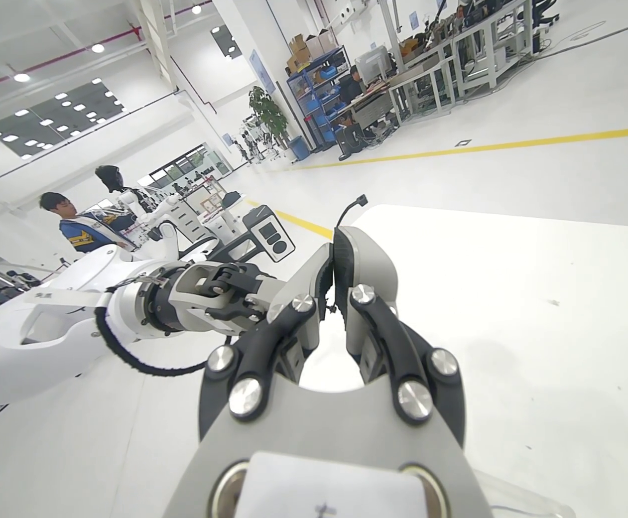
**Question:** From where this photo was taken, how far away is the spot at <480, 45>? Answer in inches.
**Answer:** Close to 104.7 in.

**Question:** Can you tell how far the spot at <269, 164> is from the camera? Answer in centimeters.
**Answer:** The spot at <269, 164> sits about 576.2 cm away.

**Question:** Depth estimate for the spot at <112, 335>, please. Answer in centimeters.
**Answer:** Depth: 17.5 cm.

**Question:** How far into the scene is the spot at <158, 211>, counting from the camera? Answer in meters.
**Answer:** I'd say 2.453 m.

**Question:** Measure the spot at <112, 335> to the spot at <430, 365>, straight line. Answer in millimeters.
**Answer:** I'd say 207 mm.

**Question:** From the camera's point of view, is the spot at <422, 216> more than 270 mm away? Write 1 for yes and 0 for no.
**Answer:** 1

